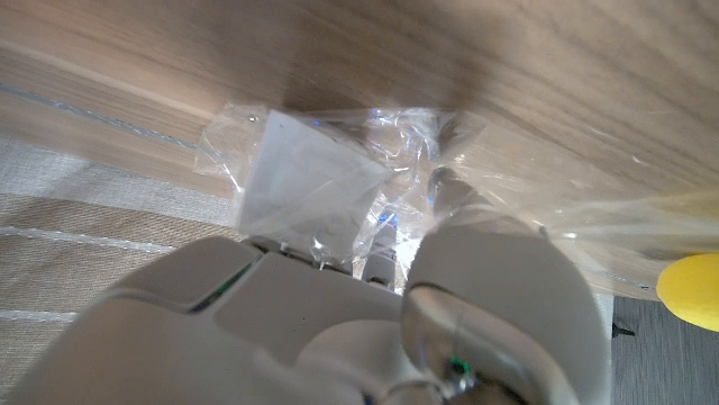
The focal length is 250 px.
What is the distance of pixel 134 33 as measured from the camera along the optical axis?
0.212ft

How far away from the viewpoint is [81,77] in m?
0.09

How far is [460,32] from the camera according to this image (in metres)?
0.05

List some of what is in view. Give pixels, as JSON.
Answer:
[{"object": "package", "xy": [303, 179]}]

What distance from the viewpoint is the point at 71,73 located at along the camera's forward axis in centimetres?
8.7
